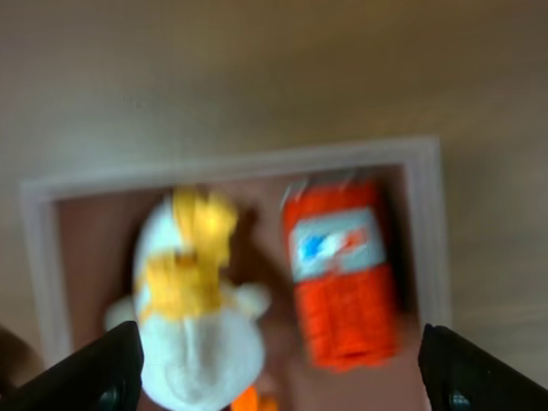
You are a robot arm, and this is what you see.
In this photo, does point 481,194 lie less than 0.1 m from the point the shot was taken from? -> No.
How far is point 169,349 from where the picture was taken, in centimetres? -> 19.9 cm.
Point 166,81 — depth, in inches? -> 10.6 in.
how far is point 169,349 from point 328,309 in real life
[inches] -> 3.4 in.
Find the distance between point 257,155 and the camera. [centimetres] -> 26.0 cm.
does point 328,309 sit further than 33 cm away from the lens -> No.
